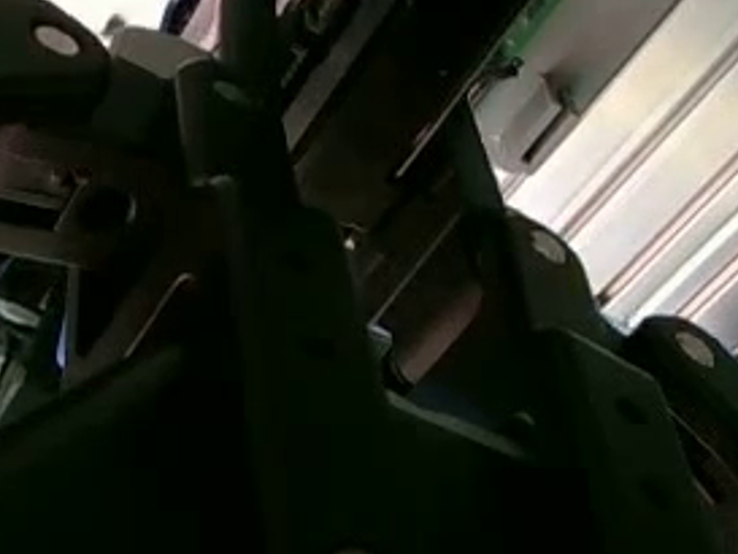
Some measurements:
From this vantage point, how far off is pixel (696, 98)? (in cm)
49.2 cm

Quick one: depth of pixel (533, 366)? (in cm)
10.7 cm

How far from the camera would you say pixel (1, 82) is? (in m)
0.096 m

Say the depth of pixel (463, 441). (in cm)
9.4 cm

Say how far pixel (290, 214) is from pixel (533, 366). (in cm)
2.8 cm

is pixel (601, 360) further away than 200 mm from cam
no

